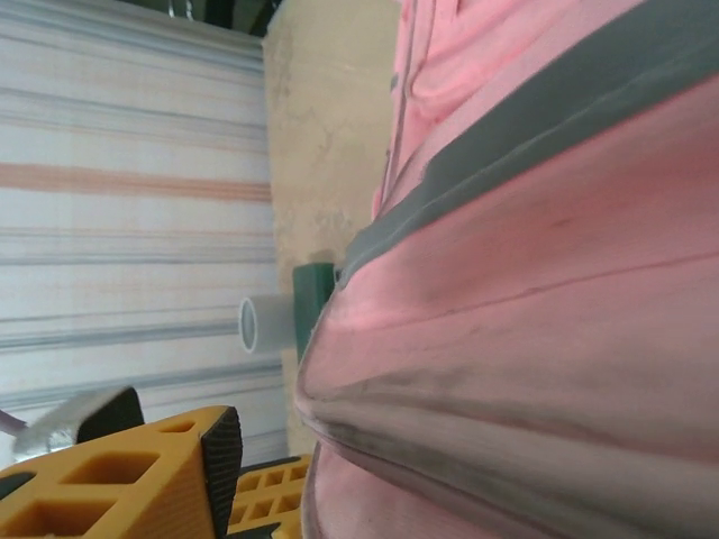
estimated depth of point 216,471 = 8.1 cm
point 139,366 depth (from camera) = 61.4 cm
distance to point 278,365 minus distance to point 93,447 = 63.9 cm
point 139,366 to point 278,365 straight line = 20.3 cm
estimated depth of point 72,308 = 57.9 cm
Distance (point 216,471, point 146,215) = 63.1 cm
